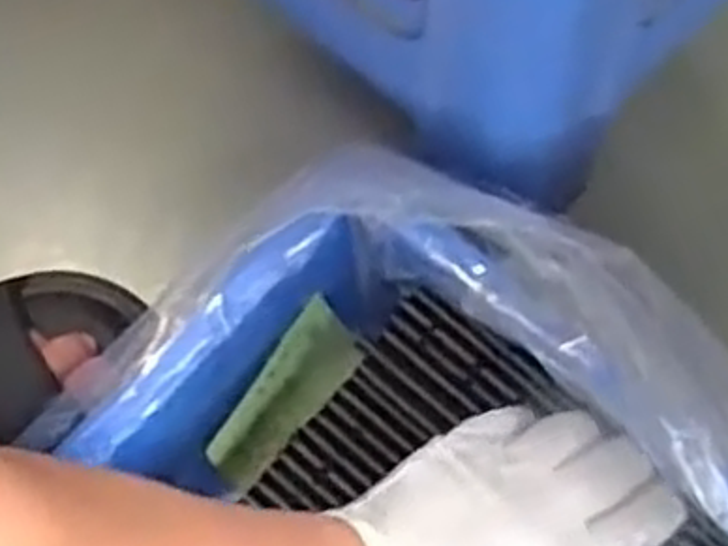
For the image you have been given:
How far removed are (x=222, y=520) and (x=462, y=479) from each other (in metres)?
0.115

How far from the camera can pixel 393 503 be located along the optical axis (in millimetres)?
497

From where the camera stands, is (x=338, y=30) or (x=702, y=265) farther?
(x=702, y=265)

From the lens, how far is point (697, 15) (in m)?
0.604

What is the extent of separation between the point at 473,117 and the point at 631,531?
0.639 feet

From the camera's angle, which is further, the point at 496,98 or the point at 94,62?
the point at 94,62

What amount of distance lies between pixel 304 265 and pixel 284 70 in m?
0.181

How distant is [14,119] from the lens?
0.735m

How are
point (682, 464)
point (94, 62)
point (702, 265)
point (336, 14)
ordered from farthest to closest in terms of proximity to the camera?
point (94, 62)
point (702, 265)
point (336, 14)
point (682, 464)

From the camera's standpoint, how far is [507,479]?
0.502 m

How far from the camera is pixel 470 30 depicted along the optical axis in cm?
54.1

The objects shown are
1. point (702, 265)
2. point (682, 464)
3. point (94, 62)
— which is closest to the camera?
point (682, 464)

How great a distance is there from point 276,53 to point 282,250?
0.190m

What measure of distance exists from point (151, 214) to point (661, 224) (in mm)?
273

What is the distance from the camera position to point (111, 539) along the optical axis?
354mm

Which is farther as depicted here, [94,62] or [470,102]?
[94,62]

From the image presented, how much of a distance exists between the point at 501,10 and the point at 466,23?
0.024 m

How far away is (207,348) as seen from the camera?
571 millimetres

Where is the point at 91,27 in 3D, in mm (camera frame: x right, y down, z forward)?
(-156, -140, 746)

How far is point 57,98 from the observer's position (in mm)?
739

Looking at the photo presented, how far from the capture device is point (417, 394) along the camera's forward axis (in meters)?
0.591

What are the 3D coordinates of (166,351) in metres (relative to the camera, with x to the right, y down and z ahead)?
(-0.086, 0.034, 0.568)

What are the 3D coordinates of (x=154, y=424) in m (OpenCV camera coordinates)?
(-0.091, 0.066, 0.571)
